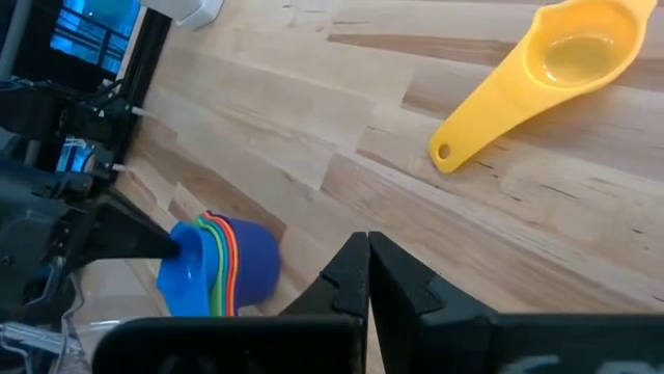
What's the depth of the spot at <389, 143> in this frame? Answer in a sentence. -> The estimated depth of the spot at <389, 143> from the camera is 268 mm.
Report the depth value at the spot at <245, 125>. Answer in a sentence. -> The camera is separated from the spot at <245, 125> by 395 mm.
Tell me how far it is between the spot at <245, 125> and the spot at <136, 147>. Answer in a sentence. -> As the crow flies, the spot at <245, 125> to the spot at <136, 147> is 311 mm.
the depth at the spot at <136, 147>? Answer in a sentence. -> Measured from the camera, the spot at <136, 147> is 586 mm away.
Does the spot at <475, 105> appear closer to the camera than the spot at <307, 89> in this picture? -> Yes
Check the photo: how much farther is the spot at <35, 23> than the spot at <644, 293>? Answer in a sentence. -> Relative to the spot at <644, 293>, the spot at <35, 23> is further back by 599 mm.
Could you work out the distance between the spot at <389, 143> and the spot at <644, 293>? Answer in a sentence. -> The spot at <644, 293> lies at a distance from the spot at <389, 143> of about 174 mm.
